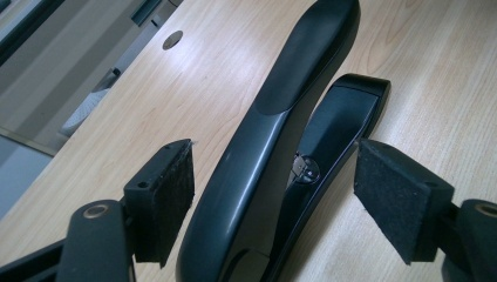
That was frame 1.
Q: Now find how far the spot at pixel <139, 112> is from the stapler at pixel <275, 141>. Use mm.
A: 330 millimeters
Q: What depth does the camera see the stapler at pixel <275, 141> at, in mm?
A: 140 millimeters
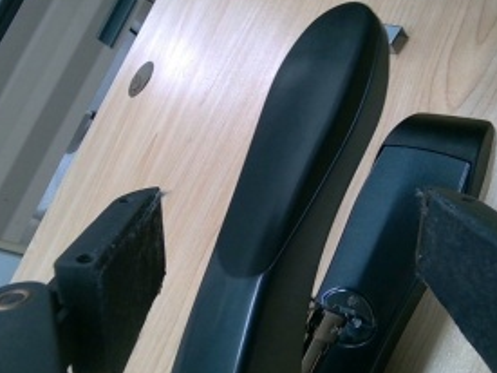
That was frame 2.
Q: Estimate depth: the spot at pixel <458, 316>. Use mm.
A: 86 millimeters
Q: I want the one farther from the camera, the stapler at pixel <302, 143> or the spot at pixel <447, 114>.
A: the spot at pixel <447, 114>
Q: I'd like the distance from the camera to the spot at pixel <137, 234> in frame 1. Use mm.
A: 71 millimeters
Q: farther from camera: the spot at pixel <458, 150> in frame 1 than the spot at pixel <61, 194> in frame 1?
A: no
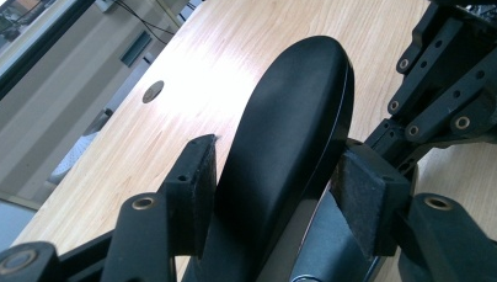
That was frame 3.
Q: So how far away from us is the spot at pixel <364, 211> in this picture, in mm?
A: 77 millimeters
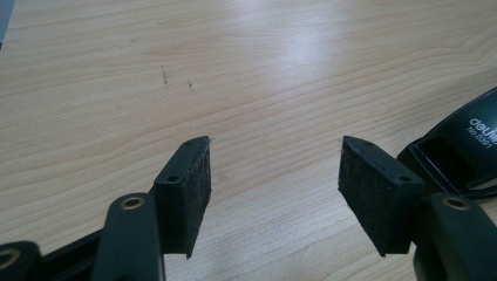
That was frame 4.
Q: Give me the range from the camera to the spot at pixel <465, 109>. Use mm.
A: 150 millimeters
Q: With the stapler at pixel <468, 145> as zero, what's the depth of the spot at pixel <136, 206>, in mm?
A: -77 millimeters
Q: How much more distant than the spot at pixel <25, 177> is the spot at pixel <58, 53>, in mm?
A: 85 millimeters
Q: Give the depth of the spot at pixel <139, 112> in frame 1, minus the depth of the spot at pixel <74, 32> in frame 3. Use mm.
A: -799 millimeters
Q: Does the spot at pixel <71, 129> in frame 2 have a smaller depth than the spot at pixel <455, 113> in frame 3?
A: no
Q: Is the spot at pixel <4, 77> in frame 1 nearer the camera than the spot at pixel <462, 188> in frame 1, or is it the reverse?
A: the spot at pixel <462, 188> in frame 1
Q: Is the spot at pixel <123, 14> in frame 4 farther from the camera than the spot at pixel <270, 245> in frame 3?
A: yes
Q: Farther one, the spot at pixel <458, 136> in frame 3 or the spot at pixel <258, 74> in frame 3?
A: the spot at pixel <258, 74> in frame 3
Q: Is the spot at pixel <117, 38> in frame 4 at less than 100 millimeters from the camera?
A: no
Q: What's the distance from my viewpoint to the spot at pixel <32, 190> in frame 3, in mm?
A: 1207 millimeters
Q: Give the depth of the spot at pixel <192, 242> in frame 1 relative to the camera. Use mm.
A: 142 millimeters
